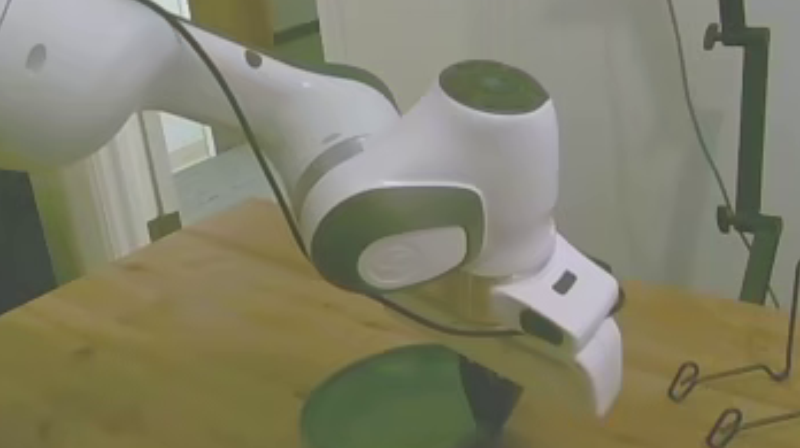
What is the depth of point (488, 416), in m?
0.745
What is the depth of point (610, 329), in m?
0.627
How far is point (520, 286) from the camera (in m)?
0.609
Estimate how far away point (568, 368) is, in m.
0.632
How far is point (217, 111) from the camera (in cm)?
59.9
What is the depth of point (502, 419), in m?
0.726
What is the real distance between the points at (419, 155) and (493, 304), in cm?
13.5
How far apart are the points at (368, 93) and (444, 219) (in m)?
0.127
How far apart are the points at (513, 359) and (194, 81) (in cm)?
31.1
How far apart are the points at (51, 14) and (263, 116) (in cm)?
21.2
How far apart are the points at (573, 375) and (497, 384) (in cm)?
9.2
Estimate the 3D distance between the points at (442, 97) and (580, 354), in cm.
20.5
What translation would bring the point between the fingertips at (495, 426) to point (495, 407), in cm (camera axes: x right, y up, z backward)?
-0.4, 2.7, 3.3
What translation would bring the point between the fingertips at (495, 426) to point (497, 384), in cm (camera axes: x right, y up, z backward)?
-0.4, 5.1, 5.1
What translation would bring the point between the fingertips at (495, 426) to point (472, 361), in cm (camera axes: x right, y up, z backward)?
-2.4, 6.7, 4.4
